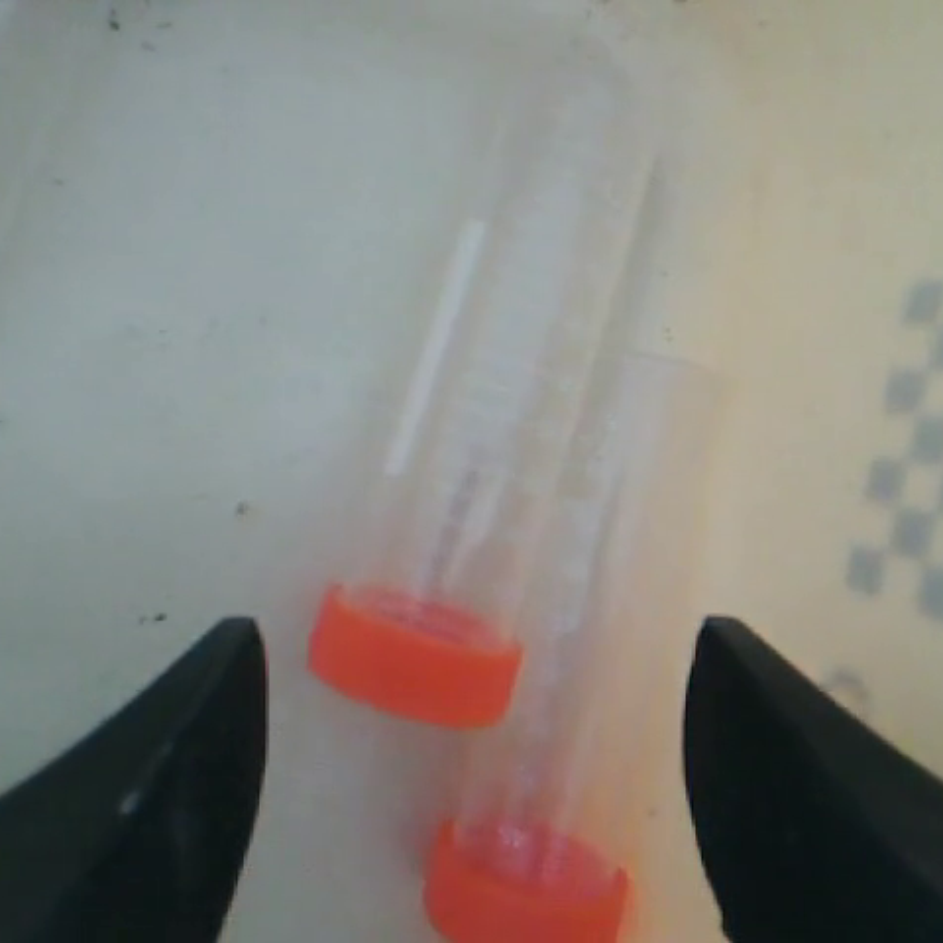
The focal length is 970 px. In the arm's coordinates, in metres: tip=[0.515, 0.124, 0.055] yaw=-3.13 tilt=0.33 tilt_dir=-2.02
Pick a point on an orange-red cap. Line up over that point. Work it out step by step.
Orange-red cap: at (417, 659)
Where the gripper would land: (435, 598)
Error right in the image: about -0.004 m
Error up in the image: about -0.010 m
Image right, in the arm's axes = (cos(yaw), sin(yaw)) = (cos(-3.13), sin(-3.13)) = (-1.000, -0.012)
Image up, in the arm's axes = (-sin(yaw), cos(yaw)) = (0.012, -1.000)
Move = error right * image right + error up * image up = -0.004 * (-1.000, -0.012) + (-0.010) * (0.012, -1.000) = (0.004, 0.010) m
New position = tip + move = (0.515, 0.124) + (0.004, 0.010) = (0.519, 0.134) m
Length of the move = sqrt(0.004^2 + 0.010^2) = 0.011 m
Lined up to begin with (within 0.02 m)? 0.011 < 0.02, so yes
